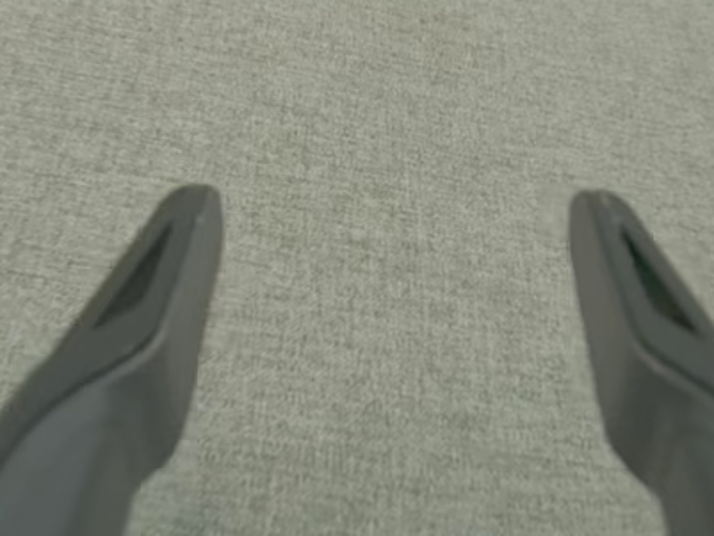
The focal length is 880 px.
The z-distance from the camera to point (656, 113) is 23.9 centimetres.
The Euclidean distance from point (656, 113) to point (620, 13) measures 4.8 centimetres.
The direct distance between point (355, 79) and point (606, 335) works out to 14.6 centimetres.
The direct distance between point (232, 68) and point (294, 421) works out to 9.4 centimetres.
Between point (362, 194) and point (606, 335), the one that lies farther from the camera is point (362, 194).
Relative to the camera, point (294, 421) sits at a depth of 16.4 centimetres.
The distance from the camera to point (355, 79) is 22.0 centimetres.
